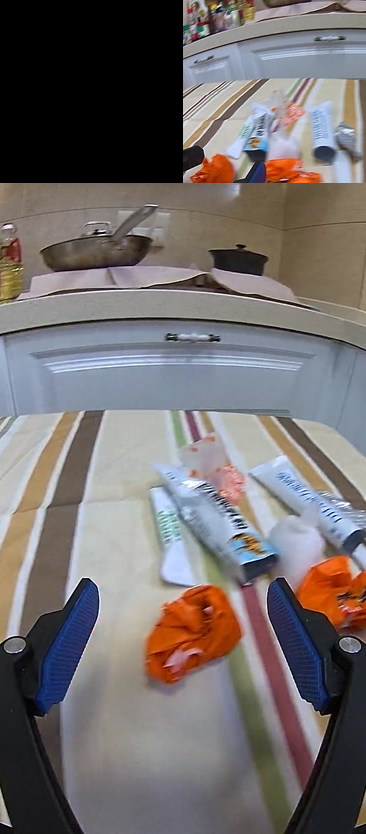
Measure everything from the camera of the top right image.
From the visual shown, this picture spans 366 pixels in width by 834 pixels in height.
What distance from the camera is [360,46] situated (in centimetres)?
60.1

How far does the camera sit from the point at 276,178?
14.1 cm

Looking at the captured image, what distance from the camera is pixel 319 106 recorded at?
28.3 centimetres

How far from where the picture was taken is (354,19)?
54.9cm

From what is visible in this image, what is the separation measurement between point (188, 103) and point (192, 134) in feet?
0.715

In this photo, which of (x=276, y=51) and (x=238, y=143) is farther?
(x=276, y=51)

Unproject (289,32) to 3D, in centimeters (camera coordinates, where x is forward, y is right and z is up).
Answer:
(65.5, 4.8, 23.6)

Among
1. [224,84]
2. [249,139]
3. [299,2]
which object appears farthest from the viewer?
[299,2]

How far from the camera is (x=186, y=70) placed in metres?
0.856

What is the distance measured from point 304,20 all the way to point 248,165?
1.834ft

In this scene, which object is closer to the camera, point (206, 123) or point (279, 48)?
point (206, 123)

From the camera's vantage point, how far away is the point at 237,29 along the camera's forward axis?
68.8cm

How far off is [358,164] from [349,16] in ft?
1.839

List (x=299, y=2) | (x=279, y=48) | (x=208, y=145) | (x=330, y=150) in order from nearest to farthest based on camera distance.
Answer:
(x=330, y=150) < (x=208, y=145) < (x=279, y=48) < (x=299, y=2)

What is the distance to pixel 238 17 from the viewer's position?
2.972 feet

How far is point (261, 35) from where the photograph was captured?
680mm

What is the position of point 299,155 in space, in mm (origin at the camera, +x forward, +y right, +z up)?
(211, 31, -84)

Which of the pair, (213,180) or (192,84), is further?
(192,84)

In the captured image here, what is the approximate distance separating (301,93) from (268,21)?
1.314 ft

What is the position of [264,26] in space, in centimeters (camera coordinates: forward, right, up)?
(65.7, -5.0, 26.3)

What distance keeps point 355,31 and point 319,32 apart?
14.0 cm

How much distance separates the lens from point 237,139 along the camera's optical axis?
0.260 meters

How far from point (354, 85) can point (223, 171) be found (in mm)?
338
